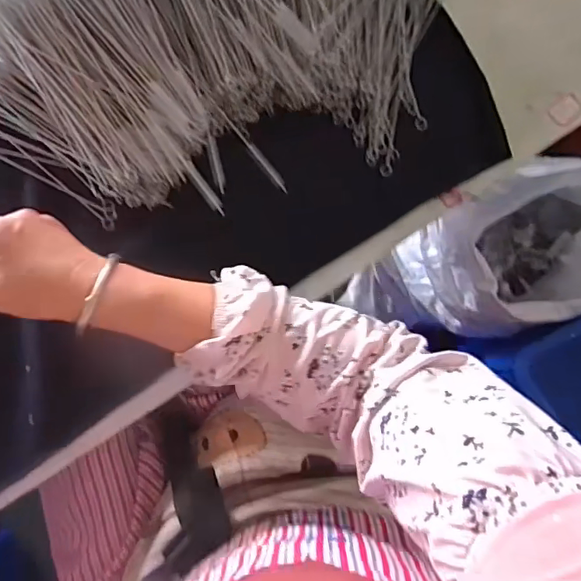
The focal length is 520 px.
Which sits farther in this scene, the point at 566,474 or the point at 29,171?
the point at 29,171

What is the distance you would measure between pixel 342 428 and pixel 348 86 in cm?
31.8

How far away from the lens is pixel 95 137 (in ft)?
1.384

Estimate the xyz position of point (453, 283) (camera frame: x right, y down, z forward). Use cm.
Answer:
(22.2, -1.6, 79.1)

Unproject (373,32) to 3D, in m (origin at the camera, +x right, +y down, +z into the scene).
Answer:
(0.078, -0.255, 0.503)

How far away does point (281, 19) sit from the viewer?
462 millimetres

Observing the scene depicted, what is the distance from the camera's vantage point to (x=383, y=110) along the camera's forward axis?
20.08 inches

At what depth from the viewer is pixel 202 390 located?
0.517 m

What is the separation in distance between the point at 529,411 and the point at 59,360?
0.348m

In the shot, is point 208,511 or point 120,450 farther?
point 120,450

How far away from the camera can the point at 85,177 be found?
1.443 ft

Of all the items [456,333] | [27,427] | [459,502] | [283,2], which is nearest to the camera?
[459,502]

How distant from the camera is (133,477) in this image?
478 mm

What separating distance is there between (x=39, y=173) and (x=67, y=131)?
52mm

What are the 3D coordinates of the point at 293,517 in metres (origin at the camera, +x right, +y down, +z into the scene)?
(-0.003, 0.157, 0.390)

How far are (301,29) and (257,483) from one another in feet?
1.325

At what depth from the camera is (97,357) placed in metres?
0.462

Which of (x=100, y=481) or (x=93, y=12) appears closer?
(x=93, y=12)

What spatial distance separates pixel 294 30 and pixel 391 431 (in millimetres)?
358

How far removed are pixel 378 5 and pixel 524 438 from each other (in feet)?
1.373

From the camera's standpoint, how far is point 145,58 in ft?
1.418

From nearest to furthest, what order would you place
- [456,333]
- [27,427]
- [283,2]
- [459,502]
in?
[459,502], [27,427], [283,2], [456,333]

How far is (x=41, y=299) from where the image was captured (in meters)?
0.313
